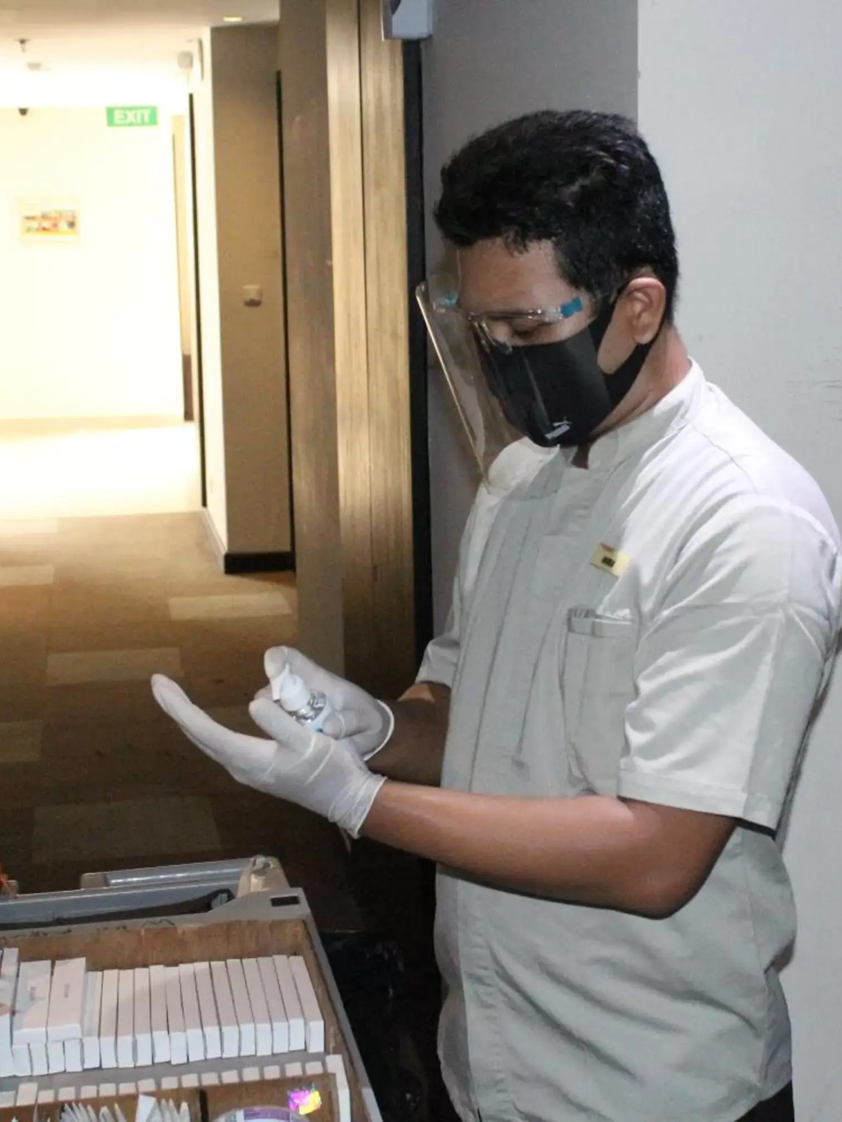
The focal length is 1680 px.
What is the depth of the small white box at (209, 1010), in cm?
155.7
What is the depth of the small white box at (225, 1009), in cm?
158.7
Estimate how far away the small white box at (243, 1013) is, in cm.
159.0
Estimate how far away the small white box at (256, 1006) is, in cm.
156.2
